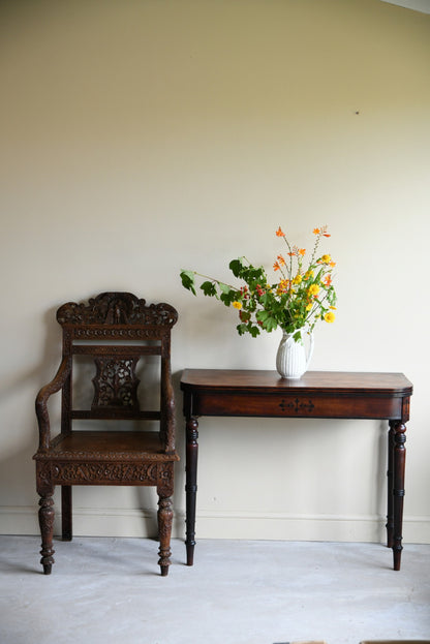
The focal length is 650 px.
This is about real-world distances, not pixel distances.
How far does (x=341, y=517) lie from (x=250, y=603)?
2.67 feet

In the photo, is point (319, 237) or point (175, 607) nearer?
point (175, 607)

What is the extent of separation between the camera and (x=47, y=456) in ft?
8.66

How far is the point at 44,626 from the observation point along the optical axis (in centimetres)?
228

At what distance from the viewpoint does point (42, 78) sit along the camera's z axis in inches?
123

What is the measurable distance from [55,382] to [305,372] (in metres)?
1.16

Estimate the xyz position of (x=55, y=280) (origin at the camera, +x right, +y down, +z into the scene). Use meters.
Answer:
(-0.78, -0.20, 3.16)

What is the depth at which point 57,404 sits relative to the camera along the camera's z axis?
10.4 ft

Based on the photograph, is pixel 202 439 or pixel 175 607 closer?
pixel 175 607

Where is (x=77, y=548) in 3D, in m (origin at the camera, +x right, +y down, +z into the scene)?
(-0.64, 1.04, 2.99)

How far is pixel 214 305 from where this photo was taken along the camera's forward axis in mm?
3145

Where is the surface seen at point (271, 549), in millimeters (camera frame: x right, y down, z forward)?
(261, 1055, 3010)

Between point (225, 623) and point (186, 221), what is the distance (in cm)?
177

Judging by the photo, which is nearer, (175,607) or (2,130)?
(175,607)

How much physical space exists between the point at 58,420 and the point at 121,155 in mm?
1325

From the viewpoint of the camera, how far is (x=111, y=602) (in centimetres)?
247

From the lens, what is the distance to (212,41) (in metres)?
3.10

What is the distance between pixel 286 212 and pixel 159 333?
842mm

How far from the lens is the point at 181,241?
3.14 m

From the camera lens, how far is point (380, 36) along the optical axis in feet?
10.1

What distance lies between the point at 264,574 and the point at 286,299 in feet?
3.85
